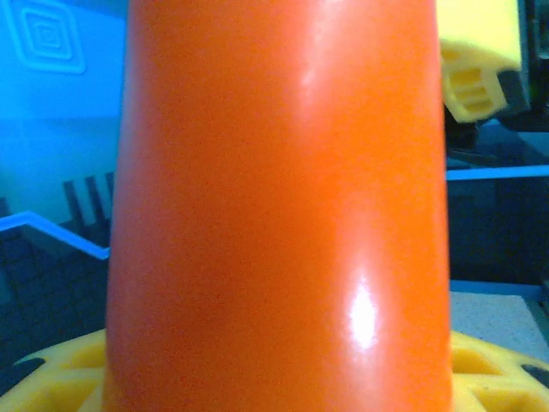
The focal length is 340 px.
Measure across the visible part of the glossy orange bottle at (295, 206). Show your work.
Physical size ≈ 5.2 cm
Opposite edges: (115, 206), (444, 206)
Size in pixels = 444 - 115 = 329 px
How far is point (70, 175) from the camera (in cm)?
57.5
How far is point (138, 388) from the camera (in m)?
0.046
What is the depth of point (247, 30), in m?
0.047
